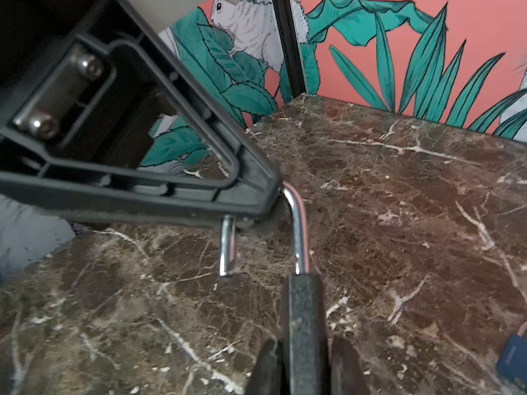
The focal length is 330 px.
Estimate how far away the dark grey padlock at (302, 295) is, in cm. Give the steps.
True span ~ 1.1 cm
Endpoints: (283, 296), (323, 294)
Apparent span = sqrt((323 - 283)**2 + (296 - 294)**2) = 40 px
Depth = focal length * true span / apparent span = 330 * 1.1 / 40 = 9.1 cm
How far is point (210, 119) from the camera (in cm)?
10.6
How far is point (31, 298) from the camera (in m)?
0.457
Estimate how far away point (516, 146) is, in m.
0.512
